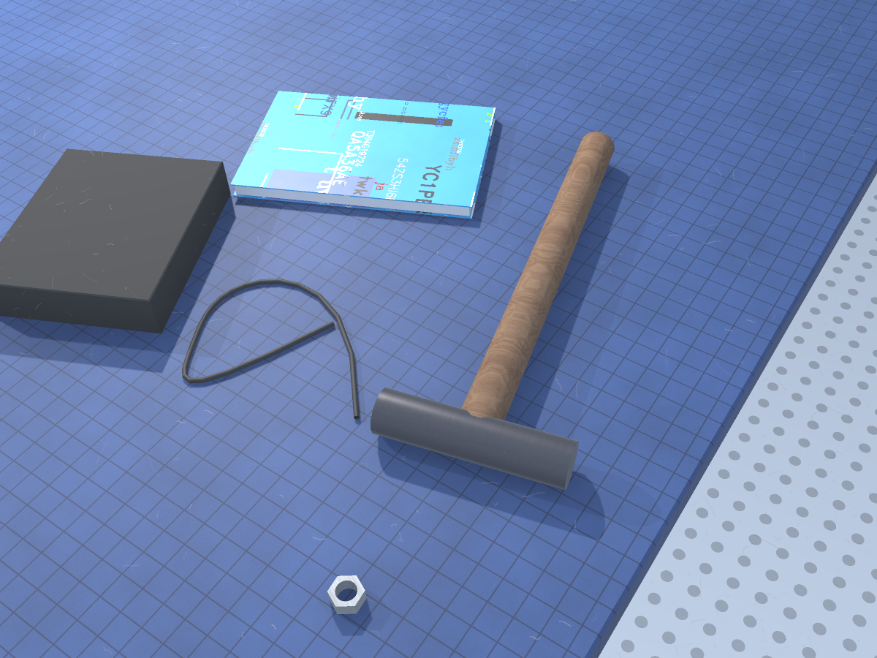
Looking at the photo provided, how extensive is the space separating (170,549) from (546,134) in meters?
0.41

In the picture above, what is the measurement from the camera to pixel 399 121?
2.330 feet

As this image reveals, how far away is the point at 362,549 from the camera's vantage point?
0.48m

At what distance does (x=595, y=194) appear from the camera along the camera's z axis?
2.097ft

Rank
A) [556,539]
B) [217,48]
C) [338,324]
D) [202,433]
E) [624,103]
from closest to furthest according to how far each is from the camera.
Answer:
[556,539] → [202,433] → [338,324] → [624,103] → [217,48]

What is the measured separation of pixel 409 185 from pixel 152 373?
0.722 feet

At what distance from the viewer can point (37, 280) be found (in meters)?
0.58

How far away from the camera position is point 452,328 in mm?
580

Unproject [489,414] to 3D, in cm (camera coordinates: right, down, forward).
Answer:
(2.7, 4.6, 50.4)

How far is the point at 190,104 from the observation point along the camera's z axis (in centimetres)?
75.4

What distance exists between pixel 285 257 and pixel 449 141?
0.513ft

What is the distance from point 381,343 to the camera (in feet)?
1.88

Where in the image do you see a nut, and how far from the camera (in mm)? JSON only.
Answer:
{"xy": [342, 585], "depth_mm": 461}

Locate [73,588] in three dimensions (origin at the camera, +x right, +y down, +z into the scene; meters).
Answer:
(-0.183, 0.130, 0.469)

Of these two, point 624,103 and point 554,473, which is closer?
point 554,473

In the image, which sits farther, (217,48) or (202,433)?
(217,48)

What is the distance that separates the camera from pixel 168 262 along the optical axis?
1.917ft

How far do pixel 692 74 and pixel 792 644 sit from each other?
2.589ft

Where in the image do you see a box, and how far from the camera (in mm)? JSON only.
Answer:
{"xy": [110, 239], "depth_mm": 600}
